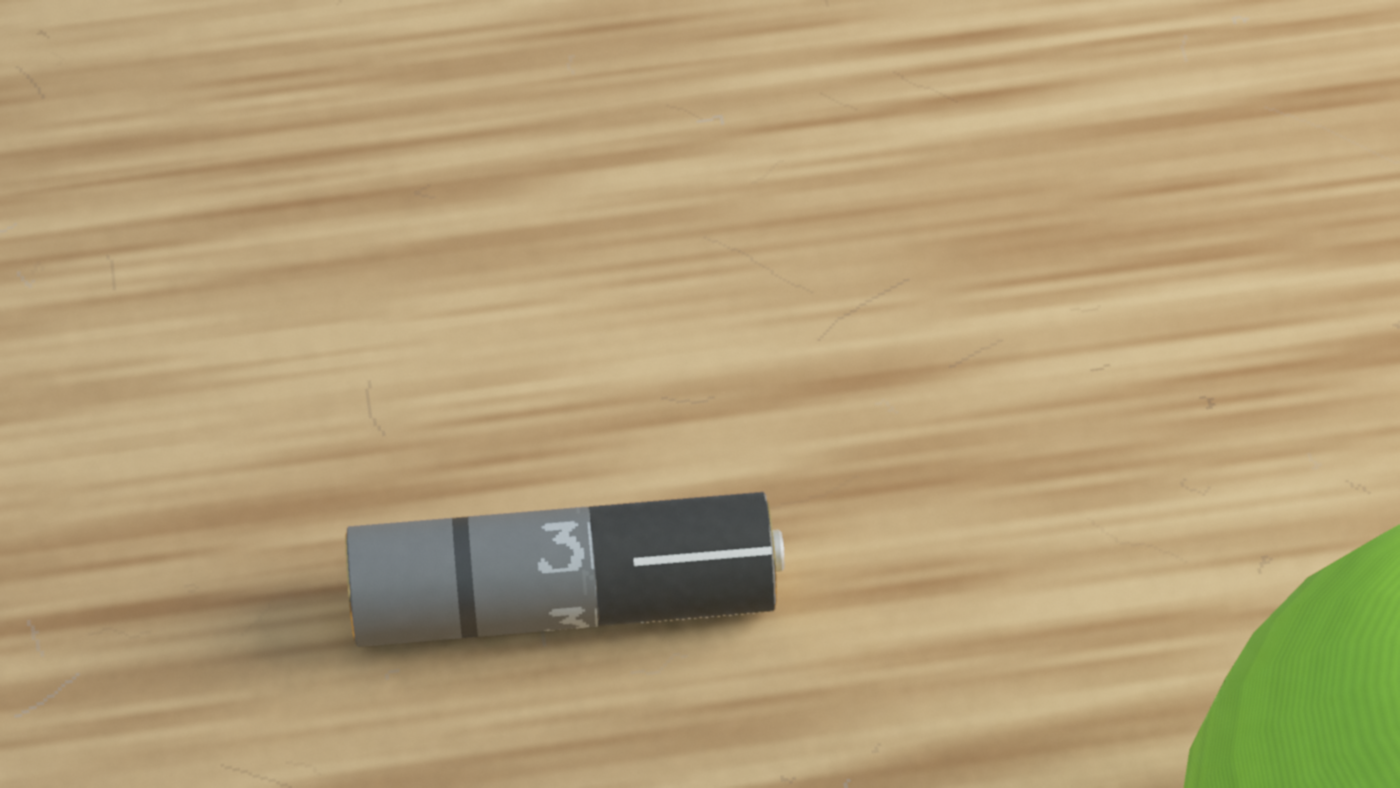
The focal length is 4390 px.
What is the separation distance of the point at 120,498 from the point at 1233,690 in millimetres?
154

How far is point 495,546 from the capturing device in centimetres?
51.3

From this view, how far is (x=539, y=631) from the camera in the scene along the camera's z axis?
51.9 centimetres

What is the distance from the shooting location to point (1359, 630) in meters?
0.438

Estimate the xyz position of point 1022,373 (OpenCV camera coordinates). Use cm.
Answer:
(4.0, -0.3, 54.7)

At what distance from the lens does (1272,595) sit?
52.4cm

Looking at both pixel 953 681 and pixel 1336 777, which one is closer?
pixel 1336 777

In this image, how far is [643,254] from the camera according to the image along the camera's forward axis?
561 millimetres

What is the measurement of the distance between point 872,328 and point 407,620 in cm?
7.6

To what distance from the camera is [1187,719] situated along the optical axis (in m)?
0.513

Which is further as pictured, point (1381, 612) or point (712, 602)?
point (712, 602)

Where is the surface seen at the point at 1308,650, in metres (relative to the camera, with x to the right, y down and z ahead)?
(0.061, 0.026, 0.441)

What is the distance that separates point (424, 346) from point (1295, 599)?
5.49 inches

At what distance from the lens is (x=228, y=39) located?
58.7cm

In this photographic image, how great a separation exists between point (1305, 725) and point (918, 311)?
0.131m

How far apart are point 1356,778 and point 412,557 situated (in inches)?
5.14

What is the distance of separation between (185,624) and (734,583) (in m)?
0.066

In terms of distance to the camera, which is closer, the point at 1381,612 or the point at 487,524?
the point at 1381,612

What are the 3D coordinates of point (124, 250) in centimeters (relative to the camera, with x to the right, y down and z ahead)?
(-7.4, -1.8, 56.3)

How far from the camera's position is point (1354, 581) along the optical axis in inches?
17.55

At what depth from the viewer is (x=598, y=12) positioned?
1.931 feet
